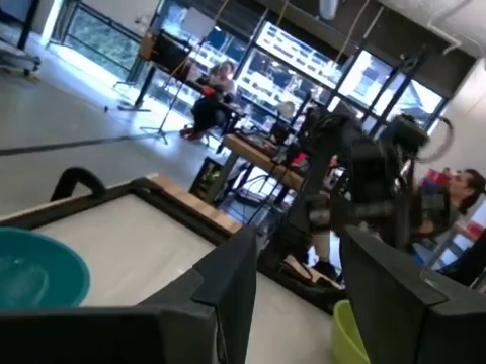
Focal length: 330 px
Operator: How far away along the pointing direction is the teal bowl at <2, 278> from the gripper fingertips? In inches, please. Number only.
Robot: 8.7
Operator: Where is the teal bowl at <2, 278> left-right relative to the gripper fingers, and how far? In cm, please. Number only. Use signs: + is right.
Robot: -32.2
